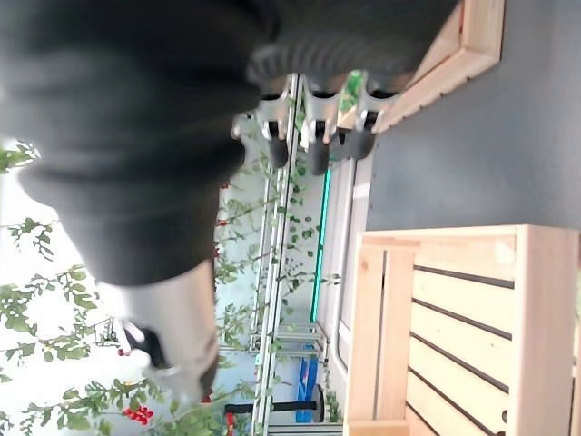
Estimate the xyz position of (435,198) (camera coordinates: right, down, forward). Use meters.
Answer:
(0.216, -0.046, 0.392)

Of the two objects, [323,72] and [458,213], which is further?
[458,213]

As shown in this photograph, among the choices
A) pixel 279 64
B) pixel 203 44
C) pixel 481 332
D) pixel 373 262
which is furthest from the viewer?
pixel 373 262

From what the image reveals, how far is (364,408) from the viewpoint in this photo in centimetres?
40.6

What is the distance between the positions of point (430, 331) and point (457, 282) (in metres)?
0.080

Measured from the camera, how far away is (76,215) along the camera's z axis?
0.185 feet

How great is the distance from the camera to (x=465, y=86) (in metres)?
0.360

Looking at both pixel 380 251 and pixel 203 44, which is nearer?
pixel 203 44

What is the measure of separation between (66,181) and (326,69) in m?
0.065

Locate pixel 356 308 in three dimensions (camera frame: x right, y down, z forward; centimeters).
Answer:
(11.2, 10.8, 40.6)

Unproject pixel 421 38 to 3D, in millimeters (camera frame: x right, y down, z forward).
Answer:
(35, -46, 69)

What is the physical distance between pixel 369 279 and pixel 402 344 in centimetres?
10.6

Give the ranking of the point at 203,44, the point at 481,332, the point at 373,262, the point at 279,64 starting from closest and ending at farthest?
the point at 203,44, the point at 279,64, the point at 481,332, the point at 373,262

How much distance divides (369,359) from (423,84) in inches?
15.07

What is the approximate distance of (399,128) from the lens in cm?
51.8

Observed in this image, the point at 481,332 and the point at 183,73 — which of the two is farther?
the point at 481,332

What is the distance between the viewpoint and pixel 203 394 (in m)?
0.086

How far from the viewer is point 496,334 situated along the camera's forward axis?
0.279m

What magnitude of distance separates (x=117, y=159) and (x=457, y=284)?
377 millimetres

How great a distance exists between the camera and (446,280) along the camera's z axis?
13.92 inches

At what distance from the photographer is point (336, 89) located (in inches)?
5.04

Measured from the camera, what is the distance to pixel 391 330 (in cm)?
41.1

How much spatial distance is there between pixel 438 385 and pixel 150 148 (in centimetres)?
41.9
